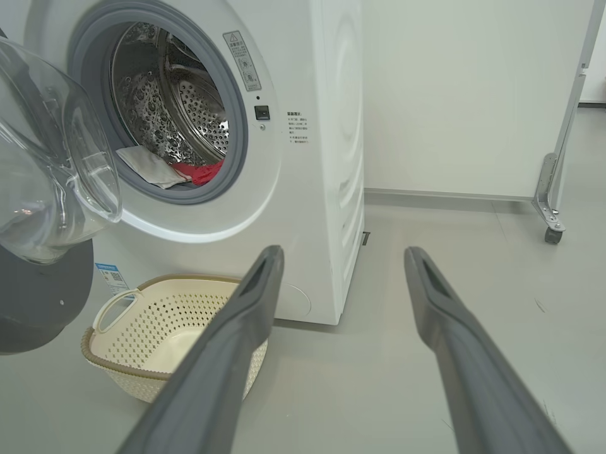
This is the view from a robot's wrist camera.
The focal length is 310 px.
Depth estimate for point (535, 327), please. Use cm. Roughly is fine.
56 centimetres
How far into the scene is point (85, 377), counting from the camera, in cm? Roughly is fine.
62 centimetres
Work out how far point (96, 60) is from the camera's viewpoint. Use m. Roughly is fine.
0.54 metres
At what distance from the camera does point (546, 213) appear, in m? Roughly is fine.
0.86 metres
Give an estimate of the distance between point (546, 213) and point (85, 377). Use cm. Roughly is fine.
124 centimetres
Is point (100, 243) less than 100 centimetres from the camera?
Yes
